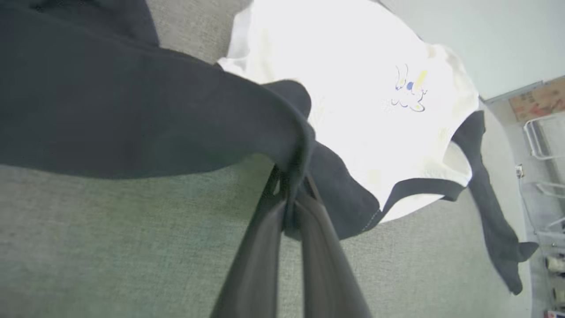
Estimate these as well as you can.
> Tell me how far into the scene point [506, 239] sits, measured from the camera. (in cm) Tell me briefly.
Maybe 33.1 centimetres.
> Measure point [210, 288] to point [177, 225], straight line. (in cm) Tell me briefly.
I get 4.1 centimetres.
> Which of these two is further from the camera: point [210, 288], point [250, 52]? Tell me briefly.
It's point [250, 52].
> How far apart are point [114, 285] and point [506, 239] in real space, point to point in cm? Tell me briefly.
50.8 centimetres
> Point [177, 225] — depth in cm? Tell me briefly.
Looks like 11.2 centimetres.
